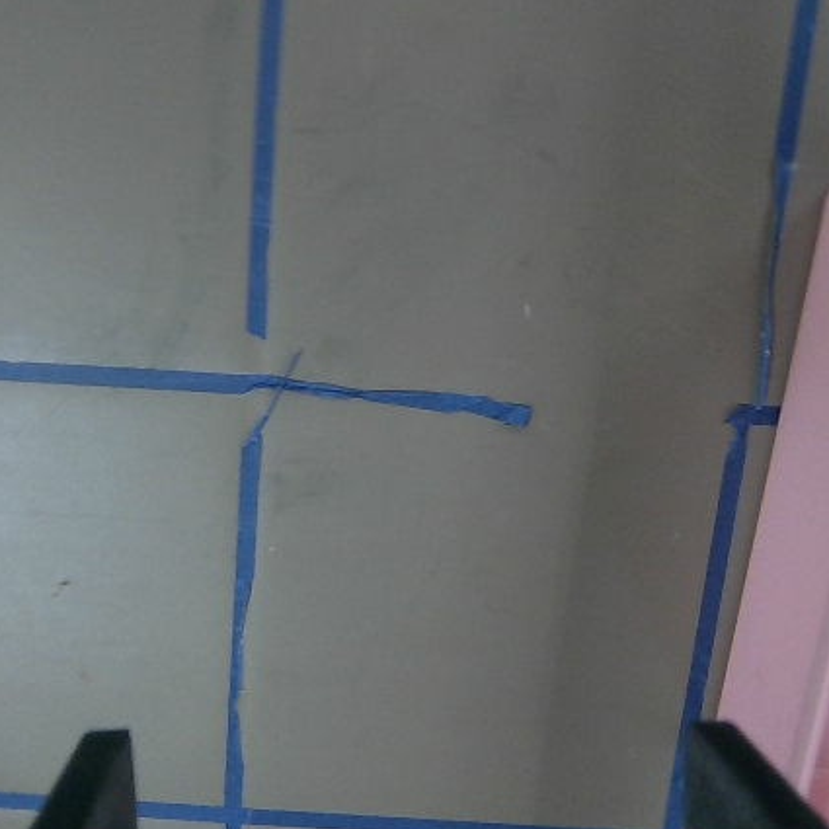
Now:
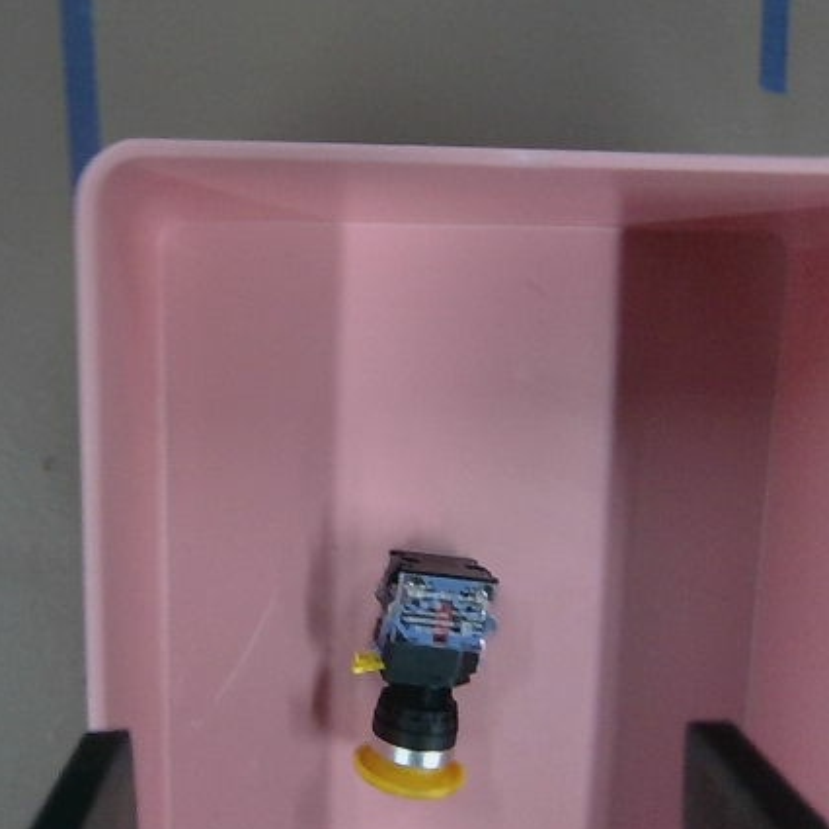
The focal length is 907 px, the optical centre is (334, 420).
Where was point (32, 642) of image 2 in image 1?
[679, 470]
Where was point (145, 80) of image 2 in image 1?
out of view
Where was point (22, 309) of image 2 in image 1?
[723, 235]
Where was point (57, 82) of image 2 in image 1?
[781, 77]
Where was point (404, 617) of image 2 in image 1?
out of view
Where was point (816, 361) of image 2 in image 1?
out of view
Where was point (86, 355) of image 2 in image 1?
out of view
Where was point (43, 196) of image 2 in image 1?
[755, 157]
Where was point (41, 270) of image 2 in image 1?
[743, 209]
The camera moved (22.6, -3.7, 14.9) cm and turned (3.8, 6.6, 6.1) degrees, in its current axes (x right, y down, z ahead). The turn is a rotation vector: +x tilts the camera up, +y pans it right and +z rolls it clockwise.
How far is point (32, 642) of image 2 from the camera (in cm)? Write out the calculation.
Match in image 1: (679, 470)
Lens distortion: small
Corrected for the turn = (679, 470) rotated by (-3.8, -6.6, -6.1) degrees = (572, 497)
Shift in x = 572 − 32 = 540 px
Pixels from centre = 572 − 334 = 238 px
Depth = (focal length × move right − pixels from centre × move ahead) / shift = (907 × 22.6 − 238 × 14.9) / 540 = (20498.2 − 3546.2) / 540 = 16952 / 540 = 31.4 cm
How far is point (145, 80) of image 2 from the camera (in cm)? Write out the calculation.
Match in image 1: out of view, so can't triangulate
Estimated depth ≈ 29.1 cm
